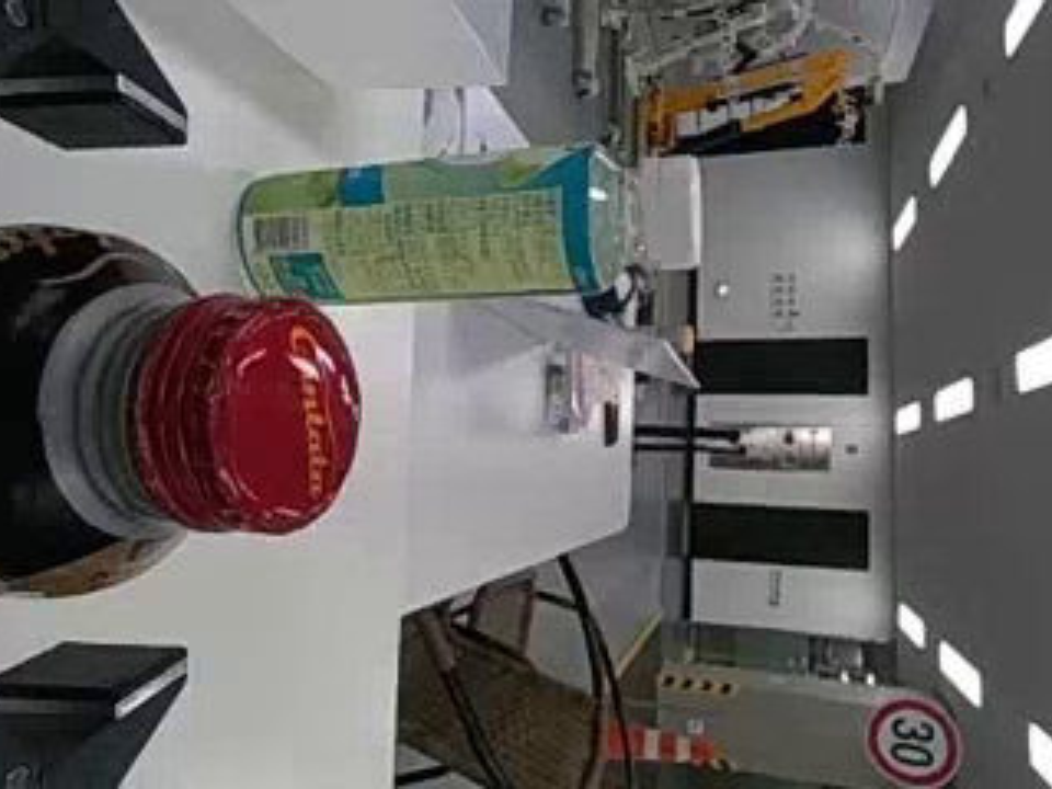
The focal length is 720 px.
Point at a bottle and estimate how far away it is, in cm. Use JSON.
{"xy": [149, 406], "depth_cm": 10.0}
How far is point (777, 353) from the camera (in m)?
8.23
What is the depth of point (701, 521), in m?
8.30
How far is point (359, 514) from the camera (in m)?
0.38
